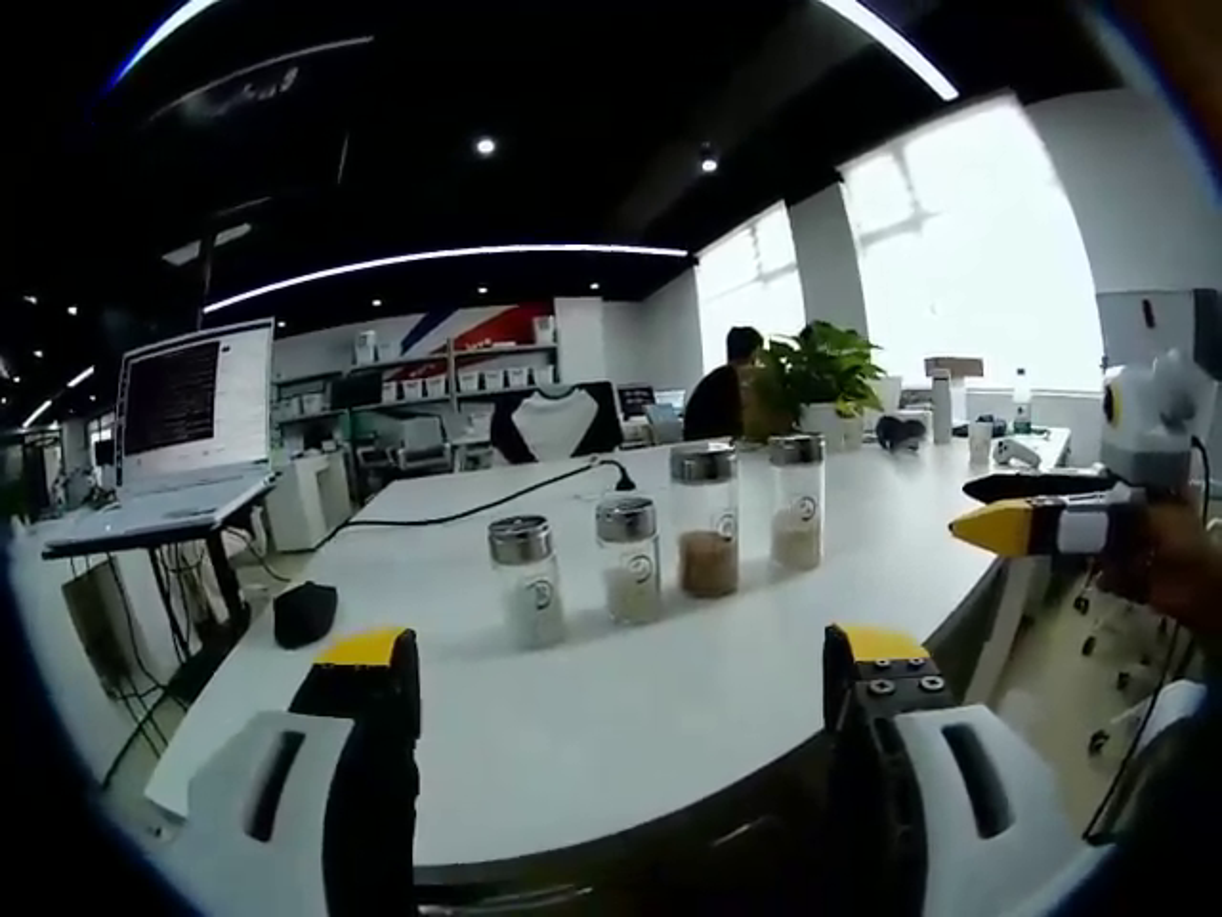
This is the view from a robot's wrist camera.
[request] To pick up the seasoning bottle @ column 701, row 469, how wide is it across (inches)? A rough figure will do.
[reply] 2 in
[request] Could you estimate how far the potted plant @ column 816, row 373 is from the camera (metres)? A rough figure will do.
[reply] 1.01 m
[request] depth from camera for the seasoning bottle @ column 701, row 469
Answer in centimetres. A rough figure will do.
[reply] 30 cm
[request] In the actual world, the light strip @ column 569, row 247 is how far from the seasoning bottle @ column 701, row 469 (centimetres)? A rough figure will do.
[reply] 400 cm
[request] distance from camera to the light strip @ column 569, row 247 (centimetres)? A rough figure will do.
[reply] 365 cm
